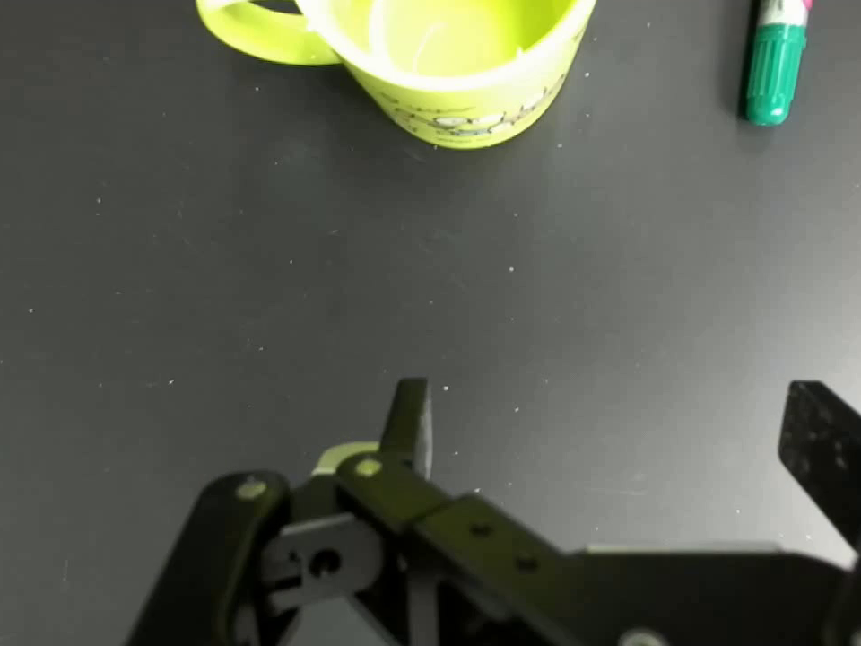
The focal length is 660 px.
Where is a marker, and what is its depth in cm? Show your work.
Pixel: (780, 34)
Opposite edges: (752, 57), (799, 65)
Size in the image = √((799 - 752)² + (65 - 57)²) = 48 px
Actual size ≈ 1.7 cm
Depth = focal length · actual size / size in the image = 660 · 1.7 / 48 = 23.4 cm
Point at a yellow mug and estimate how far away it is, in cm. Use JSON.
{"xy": [457, 61], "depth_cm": 25.7}
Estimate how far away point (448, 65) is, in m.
0.257
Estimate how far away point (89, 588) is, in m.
0.288
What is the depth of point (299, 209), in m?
0.268
